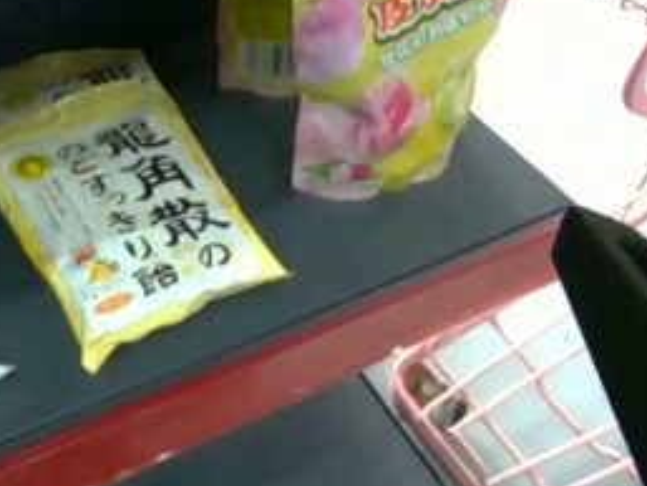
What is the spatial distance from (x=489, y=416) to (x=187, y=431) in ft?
2.142

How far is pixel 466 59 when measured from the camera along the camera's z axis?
52.9 cm

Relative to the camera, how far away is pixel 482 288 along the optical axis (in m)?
0.551

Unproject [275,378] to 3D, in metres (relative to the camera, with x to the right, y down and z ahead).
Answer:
(-0.029, 0.080, 0.481)

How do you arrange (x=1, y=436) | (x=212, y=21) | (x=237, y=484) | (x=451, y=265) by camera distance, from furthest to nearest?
1. (x=237, y=484)
2. (x=212, y=21)
3. (x=451, y=265)
4. (x=1, y=436)

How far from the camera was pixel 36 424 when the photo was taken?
1.323ft

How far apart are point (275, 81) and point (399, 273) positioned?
0.583 feet

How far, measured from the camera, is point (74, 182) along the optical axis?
1.575ft

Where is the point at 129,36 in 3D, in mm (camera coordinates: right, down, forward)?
(-148, -158, 620)

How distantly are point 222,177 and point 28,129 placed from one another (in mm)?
130

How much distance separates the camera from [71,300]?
1.423ft

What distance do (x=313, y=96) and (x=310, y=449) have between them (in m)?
0.461

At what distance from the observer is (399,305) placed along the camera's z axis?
0.514 meters

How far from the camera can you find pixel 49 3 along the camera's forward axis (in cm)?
56.4

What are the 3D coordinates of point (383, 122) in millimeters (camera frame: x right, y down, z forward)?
(34, -71, 509)

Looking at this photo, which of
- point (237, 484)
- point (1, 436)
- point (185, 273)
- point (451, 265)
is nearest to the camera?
point (1, 436)

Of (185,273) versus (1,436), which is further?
(185,273)

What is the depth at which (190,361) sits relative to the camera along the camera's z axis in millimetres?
446

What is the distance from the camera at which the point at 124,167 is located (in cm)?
49.6

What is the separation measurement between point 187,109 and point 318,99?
12.7cm

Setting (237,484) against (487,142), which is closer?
(487,142)

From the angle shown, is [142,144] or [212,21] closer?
[142,144]

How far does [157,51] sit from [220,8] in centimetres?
8.7
